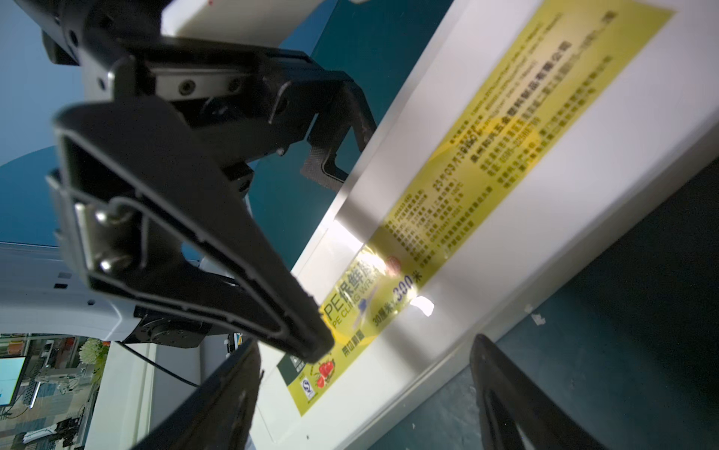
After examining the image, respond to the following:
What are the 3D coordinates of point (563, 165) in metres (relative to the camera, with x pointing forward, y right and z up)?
(0.080, 0.065, 0.014)

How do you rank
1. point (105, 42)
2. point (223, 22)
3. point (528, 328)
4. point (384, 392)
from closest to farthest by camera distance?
point (105, 42)
point (223, 22)
point (384, 392)
point (528, 328)

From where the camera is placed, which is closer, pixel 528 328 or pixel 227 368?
pixel 227 368

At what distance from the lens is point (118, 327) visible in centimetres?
28.4

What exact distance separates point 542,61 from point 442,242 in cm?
6.6

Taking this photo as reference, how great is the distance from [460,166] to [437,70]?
38 millimetres

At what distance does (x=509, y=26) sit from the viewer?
88 millimetres

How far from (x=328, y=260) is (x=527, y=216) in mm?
96

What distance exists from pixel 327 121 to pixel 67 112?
109 mm

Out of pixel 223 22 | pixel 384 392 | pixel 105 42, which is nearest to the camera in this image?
pixel 105 42

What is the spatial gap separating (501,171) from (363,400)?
0.118 metres

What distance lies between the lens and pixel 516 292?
90 mm

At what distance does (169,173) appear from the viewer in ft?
0.217

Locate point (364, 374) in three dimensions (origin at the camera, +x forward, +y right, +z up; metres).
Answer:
(0.126, 0.003, -0.075)

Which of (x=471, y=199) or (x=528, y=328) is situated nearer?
(x=471, y=199)

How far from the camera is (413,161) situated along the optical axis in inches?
4.37

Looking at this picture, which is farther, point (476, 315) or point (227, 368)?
point (476, 315)

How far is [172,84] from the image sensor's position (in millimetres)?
86

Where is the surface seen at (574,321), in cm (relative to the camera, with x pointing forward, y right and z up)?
(13.7, 11.7, -5.5)

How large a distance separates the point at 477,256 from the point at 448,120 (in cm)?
5.1

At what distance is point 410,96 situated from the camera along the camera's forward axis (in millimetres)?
111

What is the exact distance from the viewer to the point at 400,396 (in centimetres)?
11.8

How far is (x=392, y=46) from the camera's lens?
0.299 metres
